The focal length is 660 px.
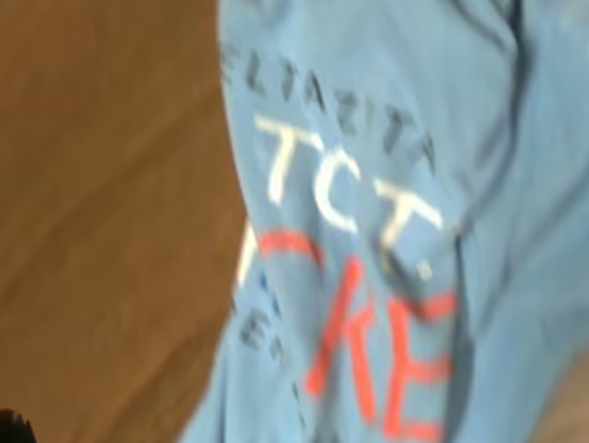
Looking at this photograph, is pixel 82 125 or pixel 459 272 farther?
pixel 82 125

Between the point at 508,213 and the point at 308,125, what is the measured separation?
0.294ft

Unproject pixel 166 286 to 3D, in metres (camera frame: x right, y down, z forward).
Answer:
(-0.065, 0.033, 0.347)

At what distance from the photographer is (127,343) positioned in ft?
1.19

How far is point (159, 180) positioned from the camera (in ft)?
1.14

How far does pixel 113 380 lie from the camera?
36.8cm

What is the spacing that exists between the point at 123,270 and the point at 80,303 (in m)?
0.04

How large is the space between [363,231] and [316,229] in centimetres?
2.2

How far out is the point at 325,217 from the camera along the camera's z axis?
0.28m

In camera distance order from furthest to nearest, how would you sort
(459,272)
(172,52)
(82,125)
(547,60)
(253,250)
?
(82,125), (172,52), (253,250), (459,272), (547,60)

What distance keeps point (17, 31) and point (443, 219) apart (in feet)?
0.96

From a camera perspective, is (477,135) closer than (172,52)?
Yes

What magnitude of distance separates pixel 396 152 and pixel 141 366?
187 millimetres

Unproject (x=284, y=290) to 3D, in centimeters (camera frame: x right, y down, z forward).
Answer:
(-0.4, 3.0, 29.2)

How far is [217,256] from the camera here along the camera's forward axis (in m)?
0.33

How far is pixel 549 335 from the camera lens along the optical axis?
24.9 centimetres

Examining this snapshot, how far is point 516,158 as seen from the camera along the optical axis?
9.65 inches

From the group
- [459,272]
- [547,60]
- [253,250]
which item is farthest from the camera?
[253,250]

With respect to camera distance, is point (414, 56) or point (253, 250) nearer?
point (414, 56)

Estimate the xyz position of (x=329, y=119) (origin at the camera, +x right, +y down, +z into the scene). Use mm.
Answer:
(15, -42, 273)

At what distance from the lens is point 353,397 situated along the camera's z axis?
0.28m

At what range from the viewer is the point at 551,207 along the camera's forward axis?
0.803ft

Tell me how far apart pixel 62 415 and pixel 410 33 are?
11.32 inches
